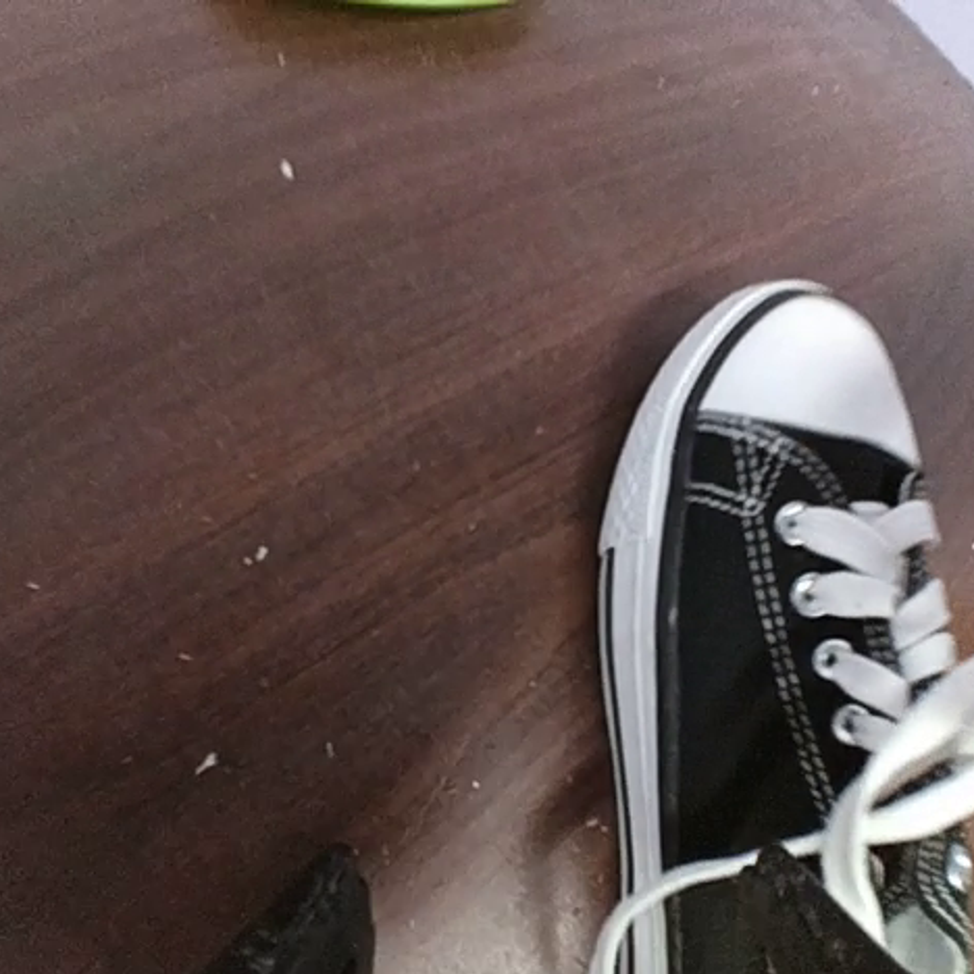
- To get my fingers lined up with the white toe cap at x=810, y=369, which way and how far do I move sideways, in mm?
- Probably 65 millimetres to the right.
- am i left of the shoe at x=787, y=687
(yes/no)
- yes
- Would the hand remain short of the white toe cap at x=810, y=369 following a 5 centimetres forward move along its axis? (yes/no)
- yes
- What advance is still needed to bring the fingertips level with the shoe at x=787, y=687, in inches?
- 2.2 inches in the pointing direction.
